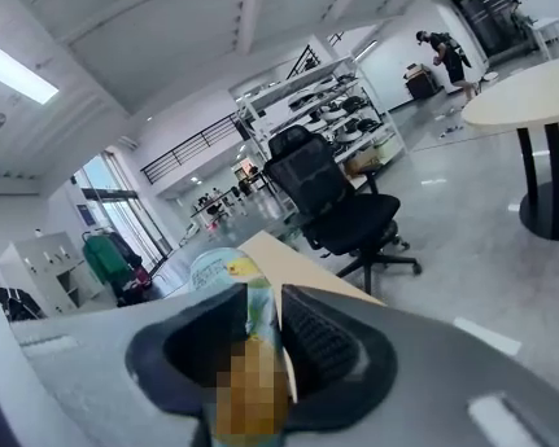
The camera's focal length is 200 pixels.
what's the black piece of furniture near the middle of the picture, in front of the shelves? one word chair
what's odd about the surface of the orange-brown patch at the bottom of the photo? it's blurred into blocky square pixels.
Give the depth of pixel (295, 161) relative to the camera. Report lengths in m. 1.27
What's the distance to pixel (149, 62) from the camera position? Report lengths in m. 1.44
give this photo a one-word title workspace
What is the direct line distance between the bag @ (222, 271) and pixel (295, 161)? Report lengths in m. 1.25
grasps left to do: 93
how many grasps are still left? 93 grasps
